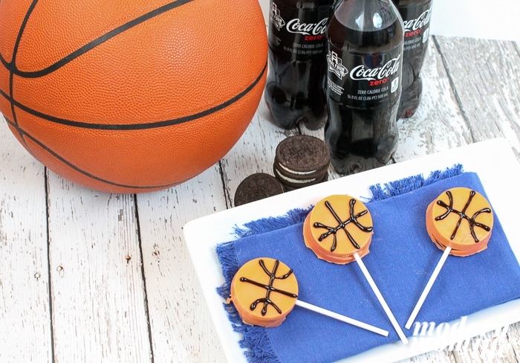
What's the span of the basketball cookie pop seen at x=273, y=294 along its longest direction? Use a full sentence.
Tip to tip, the basketball cookie pop seen at x=273, y=294 measures about 12.1 centimetres.
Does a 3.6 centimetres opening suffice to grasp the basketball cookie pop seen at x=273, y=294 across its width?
no
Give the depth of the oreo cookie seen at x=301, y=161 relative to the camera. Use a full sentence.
The camera is separated from the oreo cookie seen at x=301, y=161 by 84.9 centimetres.
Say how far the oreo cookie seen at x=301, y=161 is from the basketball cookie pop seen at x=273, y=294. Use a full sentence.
Going straight from the oreo cookie seen at x=301, y=161 to the basketball cookie pop seen at x=273, y=294 covers 13.1 centimetres.
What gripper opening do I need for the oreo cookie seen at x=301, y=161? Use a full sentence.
Measured across, the oreo cookie seen at x=301, y=161 comes to 4.3 centimetres.
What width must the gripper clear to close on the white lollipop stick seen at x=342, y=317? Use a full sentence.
The physical width of the white lollipop stick seen at x=342, y=317 comes out to 0.4 centimetres.
